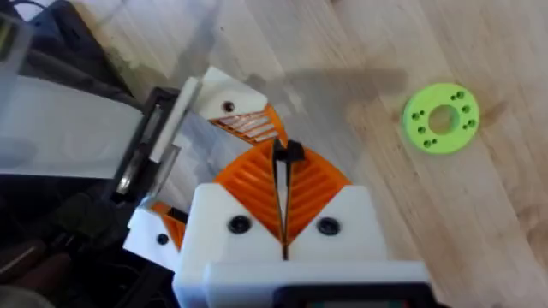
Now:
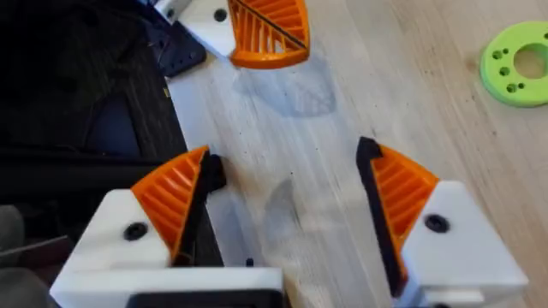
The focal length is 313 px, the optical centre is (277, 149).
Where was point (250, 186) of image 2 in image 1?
hidden
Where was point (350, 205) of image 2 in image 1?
hidden
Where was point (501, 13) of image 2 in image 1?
[417, 70]
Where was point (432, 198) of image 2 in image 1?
on the gripper
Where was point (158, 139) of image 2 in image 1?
hidden
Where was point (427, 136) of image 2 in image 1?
[365, 182]
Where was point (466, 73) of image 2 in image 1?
[392, 126]
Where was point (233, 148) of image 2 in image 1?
hidden
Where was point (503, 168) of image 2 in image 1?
[423, 199]
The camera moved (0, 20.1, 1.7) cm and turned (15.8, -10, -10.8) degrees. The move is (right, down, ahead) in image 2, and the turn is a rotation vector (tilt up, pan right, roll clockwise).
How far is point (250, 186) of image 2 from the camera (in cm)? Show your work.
Same point in image 1: hidden, so can't triangulate
Estimated depth ≈ 40.7 cm
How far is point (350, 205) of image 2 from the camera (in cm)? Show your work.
Same point in image 1: hidden, so can't triangulate
Estimated depth ≈ 37.3 cm
